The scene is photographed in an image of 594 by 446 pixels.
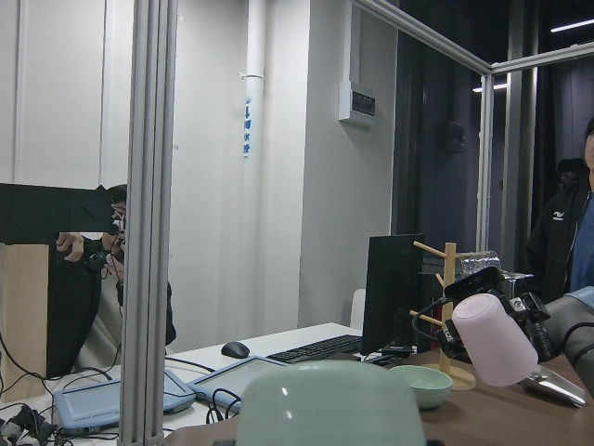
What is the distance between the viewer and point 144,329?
0.682m

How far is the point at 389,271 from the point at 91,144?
1.979 metres

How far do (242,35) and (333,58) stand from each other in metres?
0.720

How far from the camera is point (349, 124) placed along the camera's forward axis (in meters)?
2.964

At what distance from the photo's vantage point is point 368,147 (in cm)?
313.8

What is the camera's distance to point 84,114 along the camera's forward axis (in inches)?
95.82

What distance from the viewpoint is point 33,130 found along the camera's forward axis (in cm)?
226.4

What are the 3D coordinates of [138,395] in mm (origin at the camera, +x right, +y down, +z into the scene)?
(-250, 268, 680)

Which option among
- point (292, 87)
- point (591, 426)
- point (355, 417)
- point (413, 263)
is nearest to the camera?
point (355, 417)

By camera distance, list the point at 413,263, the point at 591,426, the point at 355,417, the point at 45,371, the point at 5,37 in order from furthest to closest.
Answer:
the point at 5,37 > the point at 413,263 > the point at 45,371 > the point at 591,426 > the point at 355,417

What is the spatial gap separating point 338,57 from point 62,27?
1.634 m

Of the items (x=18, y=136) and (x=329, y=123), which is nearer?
(x=18, y=136)

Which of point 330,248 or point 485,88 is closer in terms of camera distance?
point 485,88

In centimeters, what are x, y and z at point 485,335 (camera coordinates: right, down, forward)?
(21.7, 12.7, 49.7)

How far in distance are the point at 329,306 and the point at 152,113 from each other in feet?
7.760

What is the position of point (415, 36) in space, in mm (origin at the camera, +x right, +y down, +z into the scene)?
(351, -563, 1287)

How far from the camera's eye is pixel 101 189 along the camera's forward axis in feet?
4.031

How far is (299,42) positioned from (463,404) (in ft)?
7.804

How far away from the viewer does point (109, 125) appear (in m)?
2.525

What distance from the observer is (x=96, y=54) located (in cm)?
246.3

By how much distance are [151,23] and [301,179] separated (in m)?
2.032

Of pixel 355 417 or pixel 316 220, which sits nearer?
pixel 355 417

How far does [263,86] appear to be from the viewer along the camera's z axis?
285.0 cm
